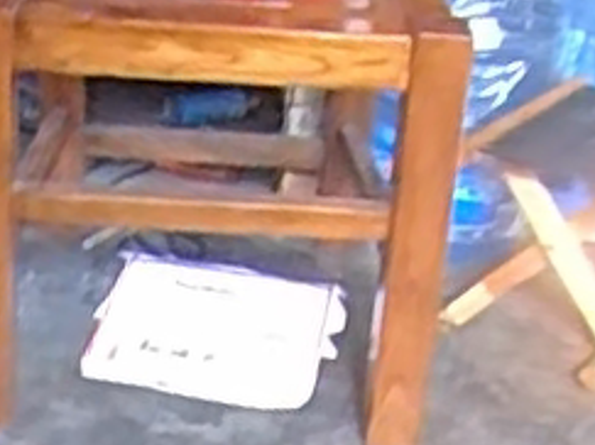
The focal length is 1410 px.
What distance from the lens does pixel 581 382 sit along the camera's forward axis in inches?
64.69

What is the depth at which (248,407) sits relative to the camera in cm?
158.4

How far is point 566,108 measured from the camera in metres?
1.73

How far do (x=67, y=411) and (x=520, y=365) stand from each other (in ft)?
1.73

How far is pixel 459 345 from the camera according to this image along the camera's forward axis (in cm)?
169.3

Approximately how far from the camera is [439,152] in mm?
1384

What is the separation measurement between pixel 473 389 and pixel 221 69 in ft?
1.70

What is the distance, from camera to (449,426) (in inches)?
61.32

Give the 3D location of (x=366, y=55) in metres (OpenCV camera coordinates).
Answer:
(0.064, -0.156, 1.311)

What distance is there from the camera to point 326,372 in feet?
5.34

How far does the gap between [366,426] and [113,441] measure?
10.54 inches

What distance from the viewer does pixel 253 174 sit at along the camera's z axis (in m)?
1.84

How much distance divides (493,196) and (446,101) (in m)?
0.43

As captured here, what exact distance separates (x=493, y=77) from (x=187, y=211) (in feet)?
1.65

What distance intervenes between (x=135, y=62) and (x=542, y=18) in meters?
0.61

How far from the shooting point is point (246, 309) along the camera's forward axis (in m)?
1.69

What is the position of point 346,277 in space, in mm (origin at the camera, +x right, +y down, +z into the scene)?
(62, 70, 1829)

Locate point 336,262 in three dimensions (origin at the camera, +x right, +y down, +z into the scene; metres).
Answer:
(0.050, 0.051, 1.828)
